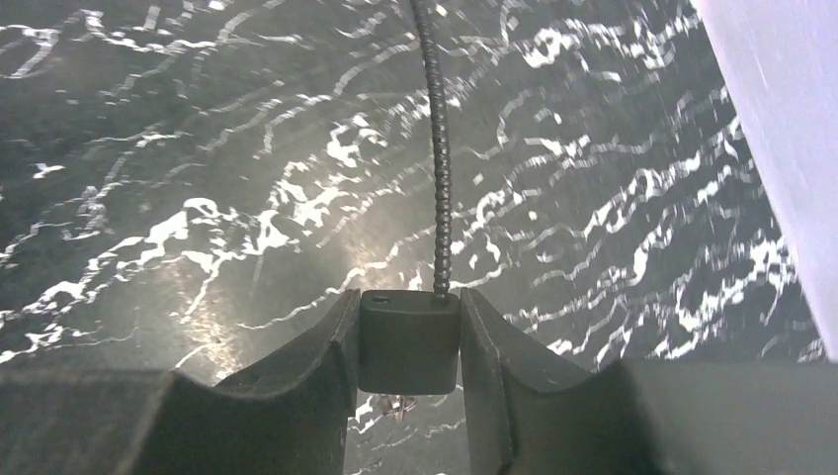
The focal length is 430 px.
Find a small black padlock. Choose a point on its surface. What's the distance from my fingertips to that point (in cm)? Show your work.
Where the fingertips would meet: at (414, 297), depth ~ 14.9 cm
Small black padlock: at (408, 348), depth ~ 13.3 cm
Ahead = object depth - fingertip depth = 13.3 - 14.9 = -1.6 cm
Right of the fingertips ~ -0.2 cm
Down from the fingertips ~ 1.4 cm
Distance = sqrt(ahead**2 + right**2 + down**2) = sqrt((-1.6)**2 + (-0.2)**2 + 1.4**2) = 2.1 cm
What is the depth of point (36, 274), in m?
0.28
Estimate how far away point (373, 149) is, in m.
0.34
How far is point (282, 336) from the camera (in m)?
0.33
